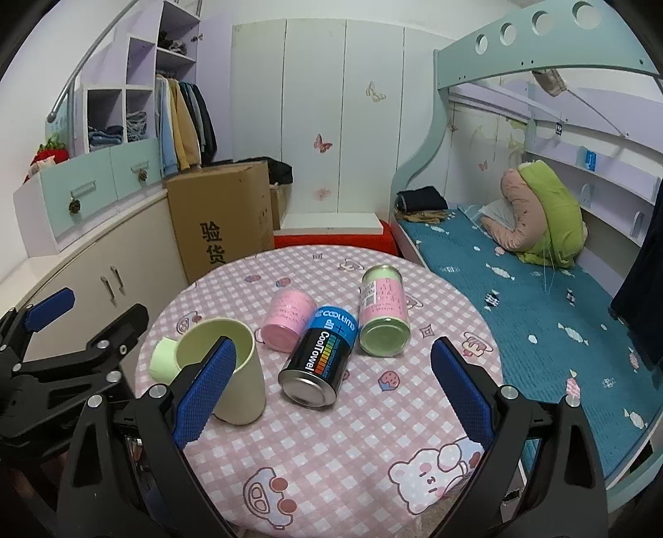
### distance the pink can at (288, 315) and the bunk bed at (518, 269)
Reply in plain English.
The actual distance between the pink can at (288, 315) and the bunk bed at (518, 269) is close to 128.0 cm.

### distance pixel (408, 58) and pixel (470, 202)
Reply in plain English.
The actual distance between pixel (408, 58) and pixel (470, 202) is close to 120.2 cm.

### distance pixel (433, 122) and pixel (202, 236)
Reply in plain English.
The actual distance between pixel (433, 122) and pixel (202, 236) is close to 162.1 cm.

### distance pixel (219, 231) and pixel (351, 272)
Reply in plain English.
The actual distance between pixel (219, 231) and pixel (351, 272) is close to 83.8 cm.

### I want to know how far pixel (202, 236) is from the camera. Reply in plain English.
In this image, the depth of pixel (202, 236) is roughly 111.9 cm.

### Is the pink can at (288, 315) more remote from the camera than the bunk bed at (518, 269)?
No

